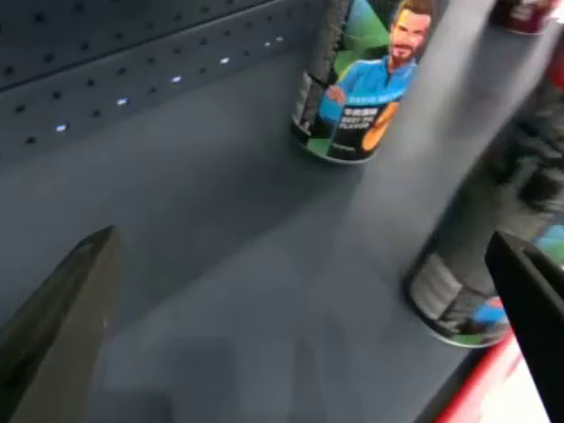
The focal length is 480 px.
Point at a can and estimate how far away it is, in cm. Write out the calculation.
Location: (357, 77)
Edges: (313, 54), (406, 89)
Size in pixels = sqrt((406 - 313)**2 + (89 - 54)**2) = 99 px
Physical size ~ 6.2 cm
Depth = focal length * physical size / size in pixels = 480 * 6.2 / 99 = 30.1 cm
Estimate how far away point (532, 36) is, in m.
0.525
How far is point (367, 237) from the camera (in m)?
0.301
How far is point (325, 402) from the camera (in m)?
0.230
